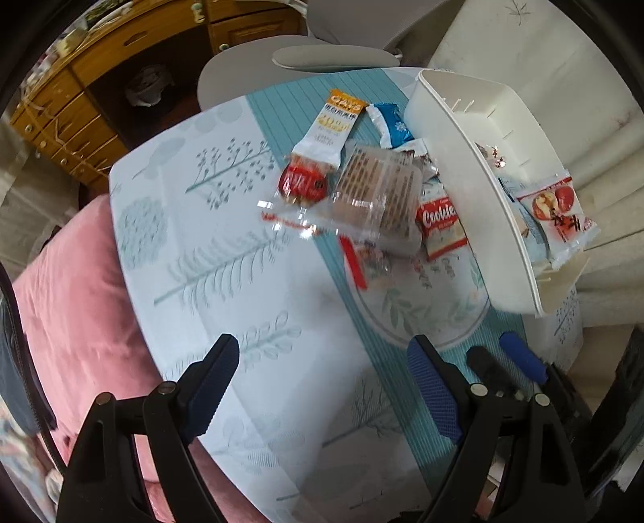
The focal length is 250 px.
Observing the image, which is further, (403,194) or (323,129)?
(323,129)

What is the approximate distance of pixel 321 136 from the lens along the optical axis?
0.247 m

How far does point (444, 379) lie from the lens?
7.6cm

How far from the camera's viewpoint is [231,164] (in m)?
0.251

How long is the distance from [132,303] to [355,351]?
0.824ft

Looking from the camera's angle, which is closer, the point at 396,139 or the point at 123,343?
the point at 396,139

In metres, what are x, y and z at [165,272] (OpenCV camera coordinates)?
(-0.165, -0.001, 0.226)

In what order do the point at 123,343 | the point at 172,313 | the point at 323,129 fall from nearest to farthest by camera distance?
the point at 172,313, the point at 323,129, the point at 123,343

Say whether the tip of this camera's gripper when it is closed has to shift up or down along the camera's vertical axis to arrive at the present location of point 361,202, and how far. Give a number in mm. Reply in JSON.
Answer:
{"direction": "up", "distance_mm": 95}

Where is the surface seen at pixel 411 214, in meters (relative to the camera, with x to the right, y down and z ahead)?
(0.079, -0.051, 0.201)

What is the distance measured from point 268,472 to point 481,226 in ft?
1.202

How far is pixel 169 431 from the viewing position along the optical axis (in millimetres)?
50

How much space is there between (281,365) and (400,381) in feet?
0.420

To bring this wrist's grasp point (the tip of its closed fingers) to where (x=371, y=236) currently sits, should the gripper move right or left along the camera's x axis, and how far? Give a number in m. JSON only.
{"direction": "right", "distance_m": 0.045}

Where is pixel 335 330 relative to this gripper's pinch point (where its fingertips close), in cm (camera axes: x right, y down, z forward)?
(1.5, 2.1, 10.9)

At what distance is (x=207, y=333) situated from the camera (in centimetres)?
22.4

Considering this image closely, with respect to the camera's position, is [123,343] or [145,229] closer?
[145,229]

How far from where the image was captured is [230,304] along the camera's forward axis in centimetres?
23.1

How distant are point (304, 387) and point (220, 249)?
0.162 m

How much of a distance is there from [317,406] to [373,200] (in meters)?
0.205

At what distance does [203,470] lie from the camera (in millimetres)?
320

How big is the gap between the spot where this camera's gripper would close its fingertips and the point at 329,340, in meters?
0.111

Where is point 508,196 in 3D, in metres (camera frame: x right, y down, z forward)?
(0.257, -0.104, 0.255)

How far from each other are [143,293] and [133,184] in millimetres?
142

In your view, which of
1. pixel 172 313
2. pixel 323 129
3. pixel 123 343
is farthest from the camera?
pixel 123 343

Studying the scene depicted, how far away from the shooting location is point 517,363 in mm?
156

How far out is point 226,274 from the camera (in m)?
0.234
